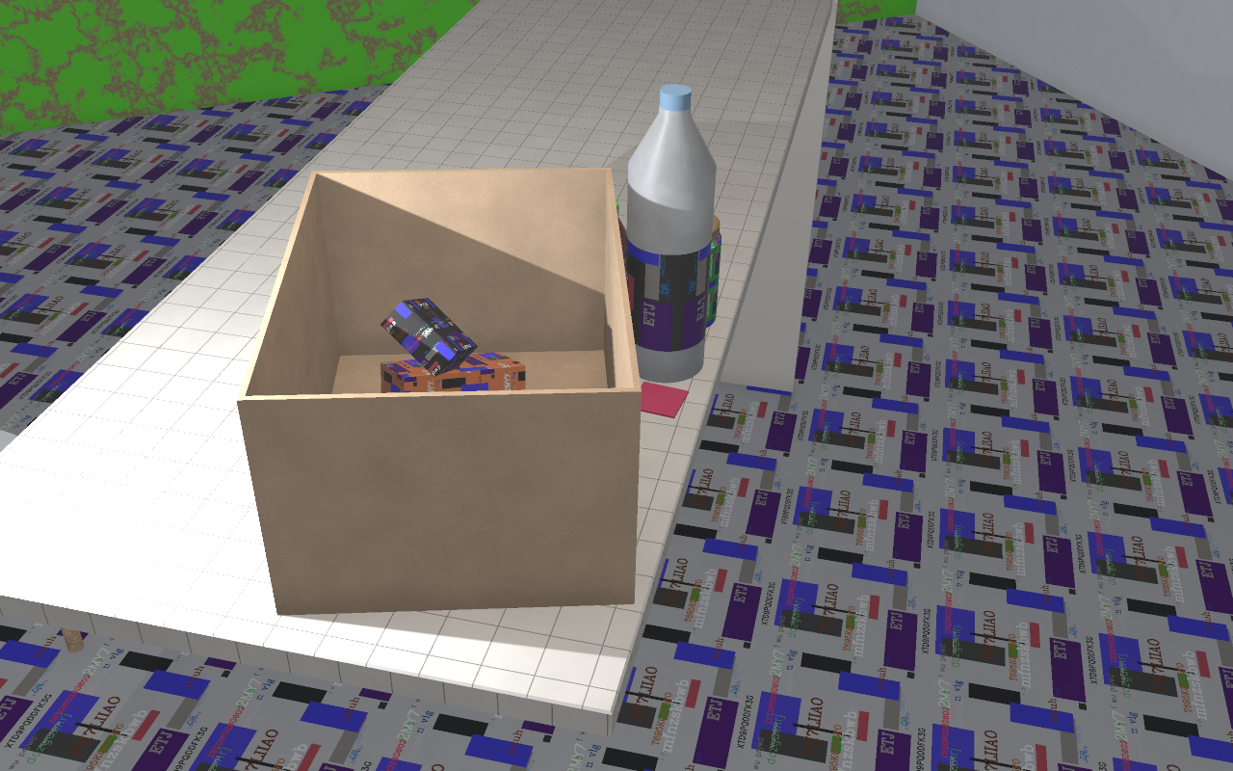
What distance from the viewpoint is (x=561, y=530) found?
3.332 feet

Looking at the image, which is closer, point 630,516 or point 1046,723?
point 630,516

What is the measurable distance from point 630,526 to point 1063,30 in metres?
4.14

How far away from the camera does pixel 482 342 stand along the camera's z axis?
1.38 metres

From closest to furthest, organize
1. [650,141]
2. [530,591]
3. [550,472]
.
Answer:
[550,472] → [530,591] → [650,141]

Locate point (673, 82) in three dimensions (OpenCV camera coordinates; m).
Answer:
(0.095, -0.502, 2.075)

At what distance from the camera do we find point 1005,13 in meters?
4.83

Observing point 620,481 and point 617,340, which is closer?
point 620,481

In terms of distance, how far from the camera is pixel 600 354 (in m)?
1.38

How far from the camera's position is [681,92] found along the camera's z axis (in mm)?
1200

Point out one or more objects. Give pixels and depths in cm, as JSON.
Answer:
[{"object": "box", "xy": [429, 335], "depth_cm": 110.1}]

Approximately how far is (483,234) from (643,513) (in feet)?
1.14

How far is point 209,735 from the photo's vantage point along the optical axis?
2.12 meters

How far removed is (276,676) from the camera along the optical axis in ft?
7.30

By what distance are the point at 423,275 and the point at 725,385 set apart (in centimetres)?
174.8

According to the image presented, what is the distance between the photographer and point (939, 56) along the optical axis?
4922mm

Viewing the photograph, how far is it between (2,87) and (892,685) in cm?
344.9

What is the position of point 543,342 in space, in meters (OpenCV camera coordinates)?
(-0.080, -0.047, 1.380)
